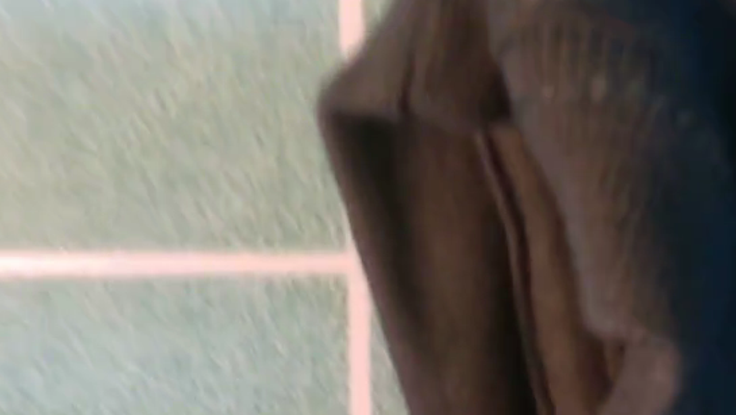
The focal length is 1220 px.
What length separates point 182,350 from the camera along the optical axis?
0.148 m

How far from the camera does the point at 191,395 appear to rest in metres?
0.150

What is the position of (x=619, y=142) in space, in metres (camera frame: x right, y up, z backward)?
(0.024, 0.006, -0.116)

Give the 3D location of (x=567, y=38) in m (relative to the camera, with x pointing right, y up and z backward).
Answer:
(0.019, 0.016, -0.118)

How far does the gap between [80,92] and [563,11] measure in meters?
0.055

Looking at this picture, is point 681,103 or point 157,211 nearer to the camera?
point 681,103

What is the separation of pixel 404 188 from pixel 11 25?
4.5cm

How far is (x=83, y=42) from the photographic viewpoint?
0.139m

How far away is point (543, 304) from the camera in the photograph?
0.442 feet

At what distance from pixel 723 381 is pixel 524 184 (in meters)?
0.031

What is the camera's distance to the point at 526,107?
0.121m

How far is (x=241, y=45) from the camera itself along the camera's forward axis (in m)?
0.138

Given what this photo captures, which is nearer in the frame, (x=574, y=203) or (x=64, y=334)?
(x=574, y=203)

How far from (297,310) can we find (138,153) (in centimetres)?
2.5

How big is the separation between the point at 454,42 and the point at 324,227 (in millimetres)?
28

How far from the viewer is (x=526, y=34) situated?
0.394 ft

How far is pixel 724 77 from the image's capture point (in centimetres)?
12.5

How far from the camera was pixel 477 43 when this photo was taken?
130 millimetres

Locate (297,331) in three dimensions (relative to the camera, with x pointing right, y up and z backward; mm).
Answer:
(-8, -15, -147)

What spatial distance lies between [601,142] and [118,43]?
55mm
